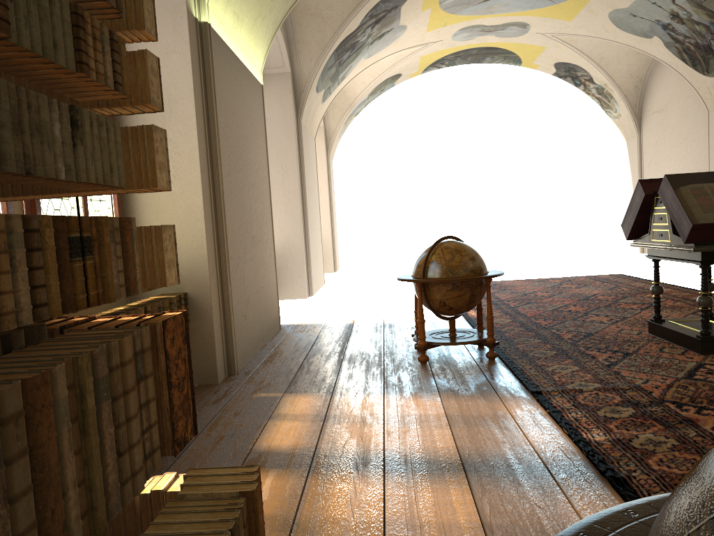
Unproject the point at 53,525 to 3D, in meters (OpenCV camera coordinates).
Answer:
(-0.84, 0.68, 1.71)

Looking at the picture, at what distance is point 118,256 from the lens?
225cm

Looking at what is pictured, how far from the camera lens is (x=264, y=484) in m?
4.00

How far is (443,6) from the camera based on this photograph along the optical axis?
16428mm

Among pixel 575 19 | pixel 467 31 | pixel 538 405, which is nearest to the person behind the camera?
pixel 538 405

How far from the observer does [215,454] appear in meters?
4.60

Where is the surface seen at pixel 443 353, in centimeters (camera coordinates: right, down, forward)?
(106, 90, 761)

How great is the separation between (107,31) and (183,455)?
3275mm

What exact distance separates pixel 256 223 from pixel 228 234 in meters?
1.70

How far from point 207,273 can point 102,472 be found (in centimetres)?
479

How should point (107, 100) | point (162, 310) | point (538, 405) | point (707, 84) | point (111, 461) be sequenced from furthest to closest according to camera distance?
point (707, 84) > point (162, 310) > point (538, 405) > point (107, 100) > point (111, 461)

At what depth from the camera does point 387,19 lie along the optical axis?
15401 millimetres

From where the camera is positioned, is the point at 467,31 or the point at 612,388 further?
the point at 467,31

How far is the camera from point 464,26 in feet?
61.4

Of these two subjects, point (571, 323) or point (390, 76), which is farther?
point (390, 76)

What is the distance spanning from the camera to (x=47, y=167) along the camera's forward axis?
6.23ft

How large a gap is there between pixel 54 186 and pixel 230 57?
6.17m

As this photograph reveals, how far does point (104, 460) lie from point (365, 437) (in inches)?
115

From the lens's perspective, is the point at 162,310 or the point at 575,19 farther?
the point at 575,19

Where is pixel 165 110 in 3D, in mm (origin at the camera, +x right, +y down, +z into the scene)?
(-2027, -1796, 6548)

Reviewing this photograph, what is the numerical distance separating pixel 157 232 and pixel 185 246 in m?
4.19

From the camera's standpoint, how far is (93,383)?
2.01m

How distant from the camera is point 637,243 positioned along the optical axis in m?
7.78
